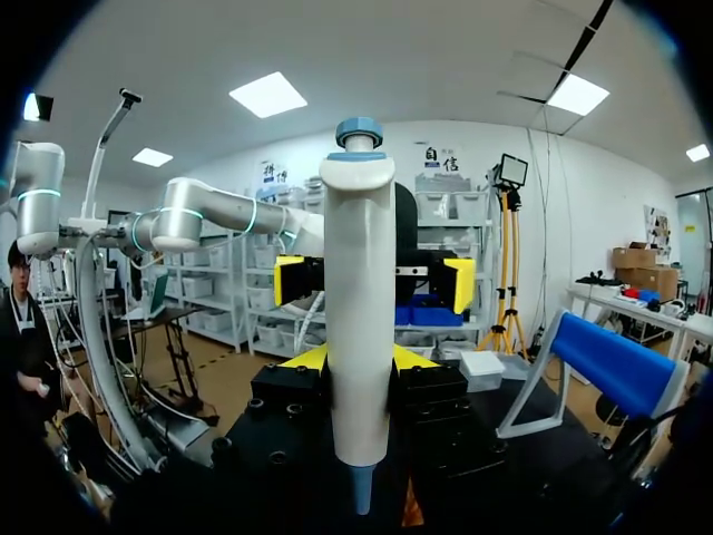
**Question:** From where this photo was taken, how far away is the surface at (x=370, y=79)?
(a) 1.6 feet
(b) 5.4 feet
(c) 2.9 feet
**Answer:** (b) 5.4 feet

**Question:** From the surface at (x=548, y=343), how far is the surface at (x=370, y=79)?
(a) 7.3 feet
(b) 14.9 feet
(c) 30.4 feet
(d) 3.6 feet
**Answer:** (a) 7.3 feet

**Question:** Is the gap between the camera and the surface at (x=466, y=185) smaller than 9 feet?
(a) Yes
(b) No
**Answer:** (a) Yes

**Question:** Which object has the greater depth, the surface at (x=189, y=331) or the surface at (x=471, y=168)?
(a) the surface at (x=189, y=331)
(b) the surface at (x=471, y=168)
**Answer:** (a) the surface at (x=189, y=331)

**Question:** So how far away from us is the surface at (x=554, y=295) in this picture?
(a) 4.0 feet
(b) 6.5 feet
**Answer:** (b) 6.5 feet

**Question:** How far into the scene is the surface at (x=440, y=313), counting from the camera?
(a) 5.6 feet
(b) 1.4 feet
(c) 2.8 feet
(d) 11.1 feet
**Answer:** (a) 5.6 feet

